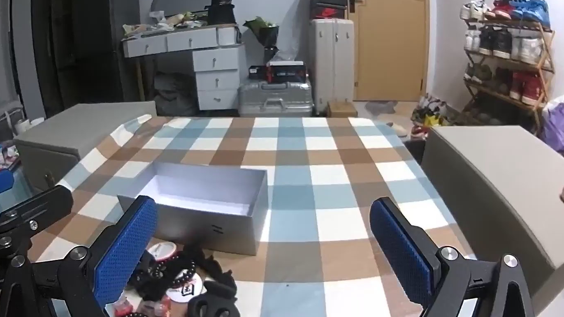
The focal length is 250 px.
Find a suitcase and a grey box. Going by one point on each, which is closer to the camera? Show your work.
Suitcase: pixel (259, 98), depth ≈ 159.9 cm
Grey box: pixel (225, 224), depth ≈ 25.7 cm
Comparison: 25.7 < 159.9
Answer: grey box
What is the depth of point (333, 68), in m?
1.69
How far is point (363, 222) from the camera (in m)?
0.31
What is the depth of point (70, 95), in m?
1.99
